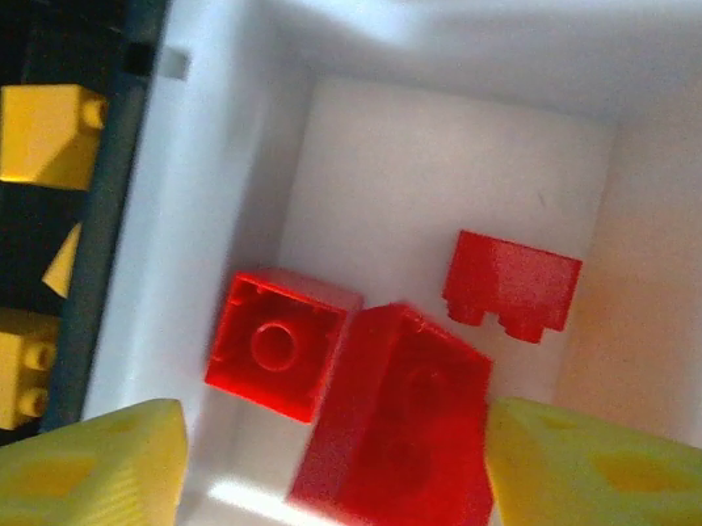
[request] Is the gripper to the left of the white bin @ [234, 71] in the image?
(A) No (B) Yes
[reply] A
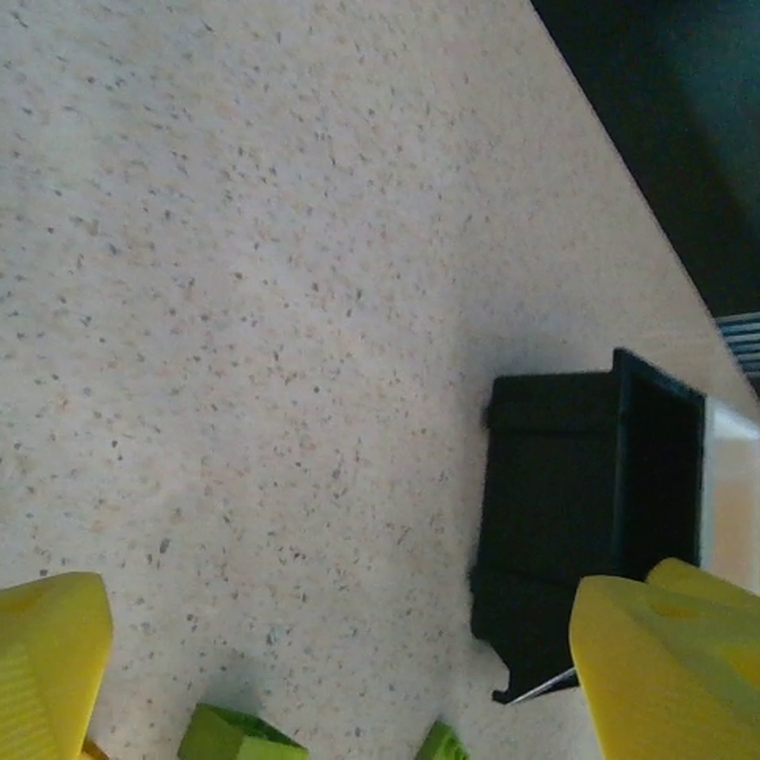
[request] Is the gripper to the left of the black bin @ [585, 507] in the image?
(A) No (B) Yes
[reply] B
